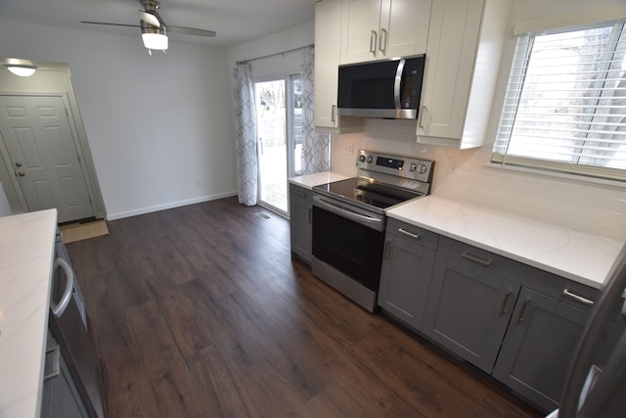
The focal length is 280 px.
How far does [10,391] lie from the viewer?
74cm

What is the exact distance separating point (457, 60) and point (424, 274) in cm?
139

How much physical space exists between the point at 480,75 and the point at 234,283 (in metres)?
2.60

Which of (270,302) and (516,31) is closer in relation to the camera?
(516,31)

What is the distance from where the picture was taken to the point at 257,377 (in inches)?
71.6

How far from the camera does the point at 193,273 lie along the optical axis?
2912 mm

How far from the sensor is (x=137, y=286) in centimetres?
271

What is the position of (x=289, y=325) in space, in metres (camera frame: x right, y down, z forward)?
(-0.19, 0.93, 2.24)

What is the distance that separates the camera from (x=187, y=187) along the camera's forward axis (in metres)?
4.81

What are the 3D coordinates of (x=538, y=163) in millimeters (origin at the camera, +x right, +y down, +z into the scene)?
(1488, -297, 1849)

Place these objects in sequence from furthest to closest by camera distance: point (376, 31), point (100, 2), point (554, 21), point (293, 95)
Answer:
1. point (293, 95)
2. point (100, 2)
3. point (376, 31)
4. point (554, 21)

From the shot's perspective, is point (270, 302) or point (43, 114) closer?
point (270, 302)

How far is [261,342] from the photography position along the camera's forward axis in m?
2.08

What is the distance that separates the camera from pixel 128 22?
306 centimetres

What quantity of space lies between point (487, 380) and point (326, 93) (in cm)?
249

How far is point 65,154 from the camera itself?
4.01 metres

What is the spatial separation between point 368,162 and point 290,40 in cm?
187

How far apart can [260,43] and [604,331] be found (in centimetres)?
429

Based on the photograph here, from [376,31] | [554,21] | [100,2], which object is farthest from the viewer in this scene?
[100,2]

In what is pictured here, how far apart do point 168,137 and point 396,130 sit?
359 centimetres

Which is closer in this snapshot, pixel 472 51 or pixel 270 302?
pixel 472 51

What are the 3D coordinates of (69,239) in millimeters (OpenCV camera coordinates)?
(-3155, 394, 3635)

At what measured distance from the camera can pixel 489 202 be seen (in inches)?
80.9
